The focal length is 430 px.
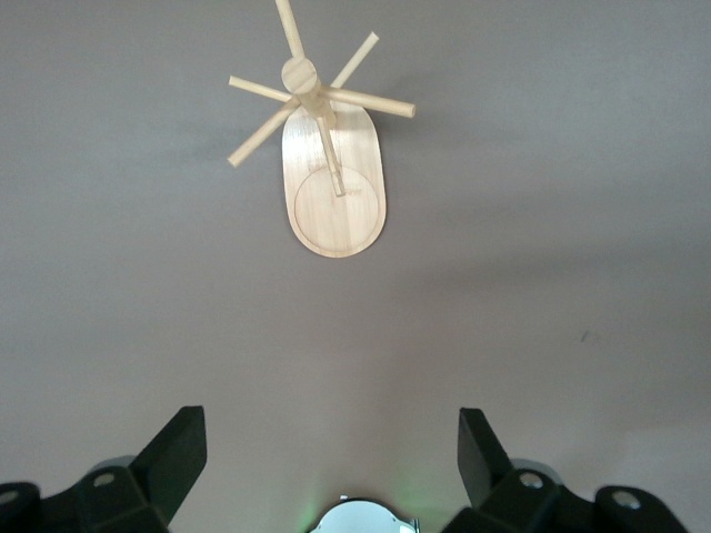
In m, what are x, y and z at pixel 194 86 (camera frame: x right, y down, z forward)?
(-0.220, -0.249, 0.574)

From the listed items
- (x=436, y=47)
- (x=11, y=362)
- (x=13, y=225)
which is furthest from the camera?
(x=11, y=362)

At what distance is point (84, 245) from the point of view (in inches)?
24.48

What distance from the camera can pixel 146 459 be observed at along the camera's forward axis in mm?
116

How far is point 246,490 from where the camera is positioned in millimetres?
720

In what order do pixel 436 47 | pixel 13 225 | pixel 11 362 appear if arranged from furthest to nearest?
pixel 11 362
pixel 13 225
pixel 436 47

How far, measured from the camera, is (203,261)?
62.8 cm

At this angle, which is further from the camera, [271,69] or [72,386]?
[72,386]

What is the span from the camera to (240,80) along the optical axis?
1.377 feet

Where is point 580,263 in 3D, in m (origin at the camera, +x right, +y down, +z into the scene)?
(0.327, -0.011, 0.632)

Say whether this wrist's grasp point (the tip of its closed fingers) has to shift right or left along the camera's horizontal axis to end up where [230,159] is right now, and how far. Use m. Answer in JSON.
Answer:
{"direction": "left", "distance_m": 0.089}

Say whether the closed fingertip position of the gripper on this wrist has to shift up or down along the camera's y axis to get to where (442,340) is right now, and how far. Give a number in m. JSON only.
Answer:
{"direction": "down", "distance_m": 0.043}

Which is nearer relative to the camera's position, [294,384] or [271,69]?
[271,69]

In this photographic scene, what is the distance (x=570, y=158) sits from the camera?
598 millimetres

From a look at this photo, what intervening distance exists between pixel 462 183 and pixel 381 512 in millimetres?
545

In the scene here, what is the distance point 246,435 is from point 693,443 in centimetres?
73.4

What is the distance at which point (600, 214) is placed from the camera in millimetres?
616

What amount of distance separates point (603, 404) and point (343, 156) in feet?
1.854

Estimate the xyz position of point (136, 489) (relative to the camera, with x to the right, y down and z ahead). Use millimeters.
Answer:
(-53, 52, 101)

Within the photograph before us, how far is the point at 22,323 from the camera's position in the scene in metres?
0.648

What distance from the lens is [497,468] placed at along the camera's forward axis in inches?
4.52

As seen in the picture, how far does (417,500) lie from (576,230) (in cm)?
50.7

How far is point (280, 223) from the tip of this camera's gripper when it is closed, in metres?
0.481

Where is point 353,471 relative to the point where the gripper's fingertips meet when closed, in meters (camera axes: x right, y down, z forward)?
(0.002, 0.270, 0.547)

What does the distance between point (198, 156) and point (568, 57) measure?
0.518 meters

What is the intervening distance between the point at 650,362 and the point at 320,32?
691 mm
